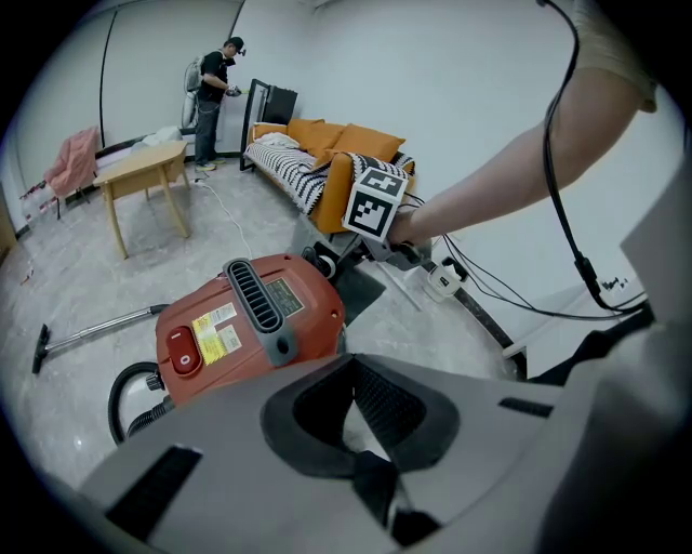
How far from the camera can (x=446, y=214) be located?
20.3 cm

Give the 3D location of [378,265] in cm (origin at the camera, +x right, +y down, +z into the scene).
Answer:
(19.3, -7.5, 107.4)

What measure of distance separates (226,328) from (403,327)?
77.9 cm

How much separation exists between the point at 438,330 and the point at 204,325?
0.999 metres

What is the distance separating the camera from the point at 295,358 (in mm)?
166

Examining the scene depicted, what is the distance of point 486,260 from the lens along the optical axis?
904 mm

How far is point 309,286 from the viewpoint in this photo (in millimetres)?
232

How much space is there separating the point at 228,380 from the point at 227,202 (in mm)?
1428

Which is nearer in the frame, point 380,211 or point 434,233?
point 380,211

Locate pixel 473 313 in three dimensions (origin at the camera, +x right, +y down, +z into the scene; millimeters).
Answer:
(925, 273, 1049)

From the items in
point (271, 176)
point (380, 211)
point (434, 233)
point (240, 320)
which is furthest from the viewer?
point (271, 176)

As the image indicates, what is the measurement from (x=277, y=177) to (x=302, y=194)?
1.150ft

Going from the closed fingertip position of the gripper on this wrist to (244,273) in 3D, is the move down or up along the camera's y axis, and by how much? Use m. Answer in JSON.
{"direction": "up", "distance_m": 0.058}

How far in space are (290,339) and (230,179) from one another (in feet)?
6.656

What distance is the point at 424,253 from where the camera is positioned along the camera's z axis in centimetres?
26.2

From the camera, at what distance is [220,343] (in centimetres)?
14.8

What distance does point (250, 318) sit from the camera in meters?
0.143

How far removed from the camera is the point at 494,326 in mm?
945

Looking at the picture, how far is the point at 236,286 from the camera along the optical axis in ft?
0.523

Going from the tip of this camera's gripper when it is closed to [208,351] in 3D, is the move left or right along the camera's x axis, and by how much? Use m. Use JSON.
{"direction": "left", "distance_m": 0.164}

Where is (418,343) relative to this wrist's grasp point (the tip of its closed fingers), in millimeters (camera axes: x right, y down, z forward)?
(335, 277, 636)

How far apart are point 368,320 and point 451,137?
49.56 inches

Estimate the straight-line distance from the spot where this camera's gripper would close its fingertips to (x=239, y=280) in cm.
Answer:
15.0

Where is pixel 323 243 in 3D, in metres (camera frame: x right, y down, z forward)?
(-0.059, -0.075, 0.363)

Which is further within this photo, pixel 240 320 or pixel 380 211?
pixel 380 211

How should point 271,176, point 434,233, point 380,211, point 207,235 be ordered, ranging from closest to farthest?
point 380,211, point 434,233, point 207,235, point 271,176
